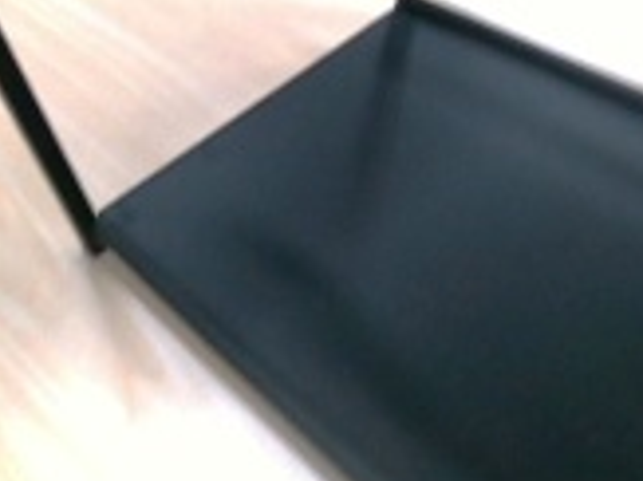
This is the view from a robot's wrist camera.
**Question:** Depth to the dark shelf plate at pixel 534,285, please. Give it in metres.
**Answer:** Somewhere near 0.278 metres.

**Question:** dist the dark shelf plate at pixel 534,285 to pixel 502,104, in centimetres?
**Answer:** It's about 8.9 centimetres.

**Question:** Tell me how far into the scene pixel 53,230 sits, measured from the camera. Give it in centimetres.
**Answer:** The depth is 31.7 centimetres.

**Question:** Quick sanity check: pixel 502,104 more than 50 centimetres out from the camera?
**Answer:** no

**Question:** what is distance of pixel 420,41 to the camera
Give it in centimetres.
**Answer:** It's about 36.8 centimetres away.

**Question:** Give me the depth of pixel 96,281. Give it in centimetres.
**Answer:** About 29.8 centimetres.

